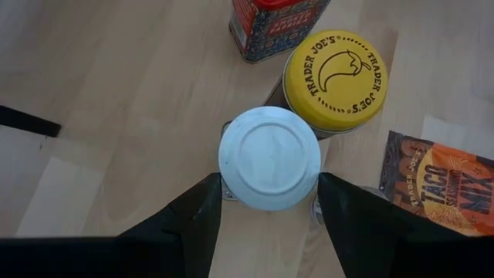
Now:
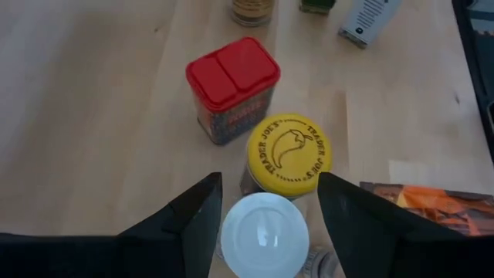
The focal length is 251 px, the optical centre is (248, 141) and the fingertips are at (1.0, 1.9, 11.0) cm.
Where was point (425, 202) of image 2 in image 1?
[452, 164]
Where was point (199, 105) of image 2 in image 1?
[240, 4]
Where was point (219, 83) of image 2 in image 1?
out of view
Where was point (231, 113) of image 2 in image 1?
[277, 18]
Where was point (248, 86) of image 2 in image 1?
out of view
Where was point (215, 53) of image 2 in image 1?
out of view
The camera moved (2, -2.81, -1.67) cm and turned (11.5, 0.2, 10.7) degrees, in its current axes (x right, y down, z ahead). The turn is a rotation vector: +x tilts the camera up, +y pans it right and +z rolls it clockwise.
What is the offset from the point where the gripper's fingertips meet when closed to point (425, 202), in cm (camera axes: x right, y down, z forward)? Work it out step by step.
In image 1: (452, 164)
Lens distortion: small
Corrected for the turn = (452, 164) rotated by (-11.5, -0.2, -10.7) degrees = (461, 176)
Disparity in x = 461 - 425 = 36 px
Pixels from centre = 461 - 248 = 213 px
Depth = (focal length * move right - pixels from centre * move ahead) / disparity = (251 * 2 - 213 * (-1.67)) / 36 = (502 - (-355.71)) / 36 = 857.71 / 36 = 23.8 cm
Right of the camera ~ 17.0 cm
Down from the camera ~ 5.9 cm
From the fingertips = (right, down, depth) - fingertips = (17.0, 5.9, 23.8) - (1.0, 1.9, 11.0) = (16.0, 4.0, 12.8) cm
Between the fingers? no
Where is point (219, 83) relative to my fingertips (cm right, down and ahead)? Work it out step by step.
In image 1: out of view, so can't triangulate
Estimated depth ~ 18.2 cm
Right of the camera = (x - centre x) * depth / focal length = (219 - 248) * 18.2 / 251 = -2.1 cm
Down from the camera = (y - centre y) * depth / focal length = (83 - 141) * 18.2 / 251 = -4.2 cm
From the fingertips = (right, down, depth) - fingertips = (-2.1, -4.2, 18.2) - (1.0, 1.9, 11.0) = (-3.1, -6.1, 7.2) cm
Between the fingers? no
